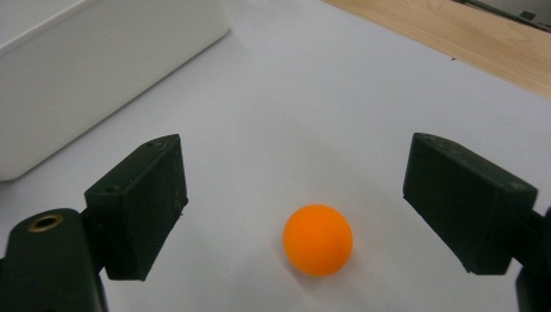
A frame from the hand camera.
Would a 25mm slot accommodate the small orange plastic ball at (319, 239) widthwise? No.
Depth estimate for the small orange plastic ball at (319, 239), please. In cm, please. Roughly 15.5cm.
